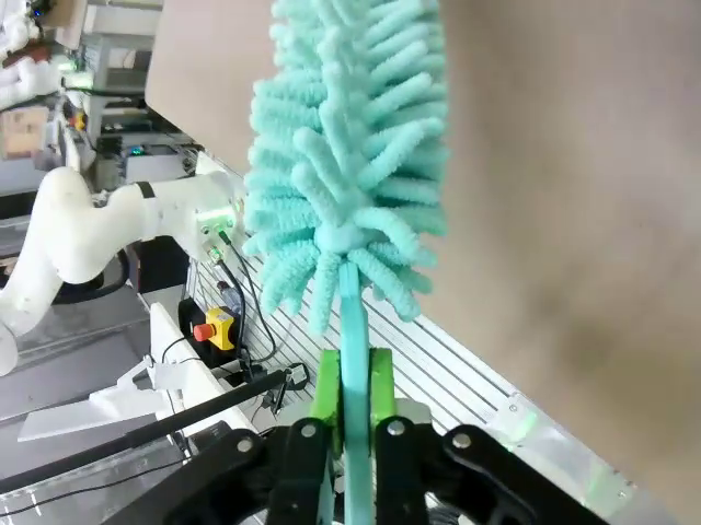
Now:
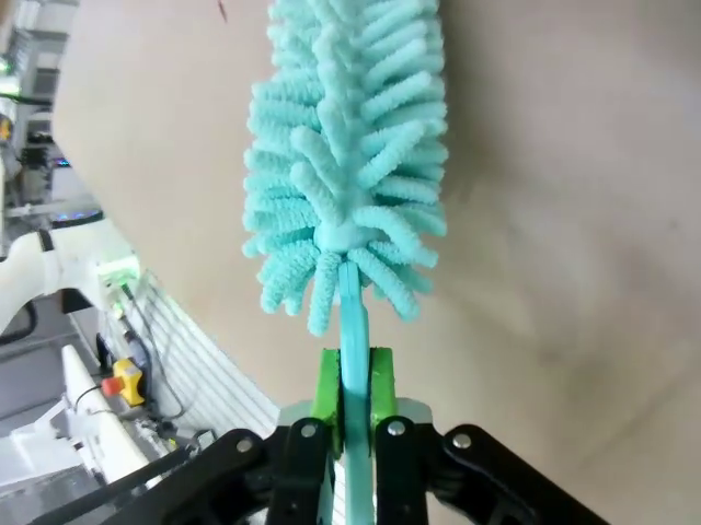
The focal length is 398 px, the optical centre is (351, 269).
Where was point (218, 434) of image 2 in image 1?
[309, 369]
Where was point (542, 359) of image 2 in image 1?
[610, 195]
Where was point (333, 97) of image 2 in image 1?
moved
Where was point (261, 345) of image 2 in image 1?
hidden
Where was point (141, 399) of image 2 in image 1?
[231, 346]
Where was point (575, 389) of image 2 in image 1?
[640, 219]
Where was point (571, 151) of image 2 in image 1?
[604, 38]
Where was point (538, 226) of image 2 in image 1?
[590, 92]
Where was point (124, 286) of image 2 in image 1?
[221, 232]
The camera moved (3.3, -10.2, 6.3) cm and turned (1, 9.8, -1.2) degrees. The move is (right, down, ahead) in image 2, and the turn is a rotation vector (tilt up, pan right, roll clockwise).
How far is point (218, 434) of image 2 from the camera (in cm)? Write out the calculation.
In image 1: (309, 369)
Lens distortion: too large to triangulate
Estimated depth ≈ 66.9 cm
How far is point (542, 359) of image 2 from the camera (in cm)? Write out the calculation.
In image 1: (610, 195)
Lens distortion: too large to triangulate
Estimated depth ≈ 21.9 cm
